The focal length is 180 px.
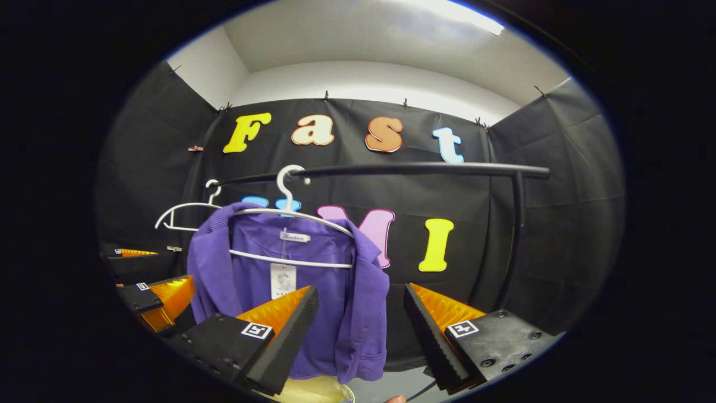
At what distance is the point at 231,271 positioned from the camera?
215mm

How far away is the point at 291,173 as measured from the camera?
0.984 ft

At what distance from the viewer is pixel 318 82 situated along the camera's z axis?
110.4 centimetres

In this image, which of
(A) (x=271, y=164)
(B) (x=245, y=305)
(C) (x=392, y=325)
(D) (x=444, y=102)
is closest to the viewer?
(B) (x=245, y=305)

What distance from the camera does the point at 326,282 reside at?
1.042ft

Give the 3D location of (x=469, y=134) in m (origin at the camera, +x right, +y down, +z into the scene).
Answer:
(0.759, -0.557, 0.965)

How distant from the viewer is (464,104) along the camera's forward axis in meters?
1.163

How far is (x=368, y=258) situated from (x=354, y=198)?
55.7 cm

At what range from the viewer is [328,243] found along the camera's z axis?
332 mm

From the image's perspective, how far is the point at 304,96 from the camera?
103.9 centimetres

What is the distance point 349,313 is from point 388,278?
116 mm

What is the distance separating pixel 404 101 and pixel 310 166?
922 millimetres

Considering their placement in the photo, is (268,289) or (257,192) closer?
(268,289)

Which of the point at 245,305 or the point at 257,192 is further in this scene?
the point at 257,192

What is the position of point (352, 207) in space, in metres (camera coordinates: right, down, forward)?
(-0.031, 0.010, 0.828)

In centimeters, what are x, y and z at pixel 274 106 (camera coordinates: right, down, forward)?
(-56.0, -75.2, 91.3)

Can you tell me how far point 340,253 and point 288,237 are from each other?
0.349 ft

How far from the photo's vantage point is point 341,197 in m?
0.837

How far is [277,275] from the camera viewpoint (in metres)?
0.288

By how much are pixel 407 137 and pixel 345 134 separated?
34.6cm

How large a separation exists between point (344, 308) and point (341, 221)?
0.209 metres

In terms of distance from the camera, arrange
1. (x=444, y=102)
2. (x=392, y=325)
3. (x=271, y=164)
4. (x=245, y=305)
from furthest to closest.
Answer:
1. (x=444, y=102)
2. (x=271, y=164)
3. (x=392, y=325)
4. (x=245, y=305)

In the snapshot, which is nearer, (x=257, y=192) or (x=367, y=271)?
(x=367, y=271)
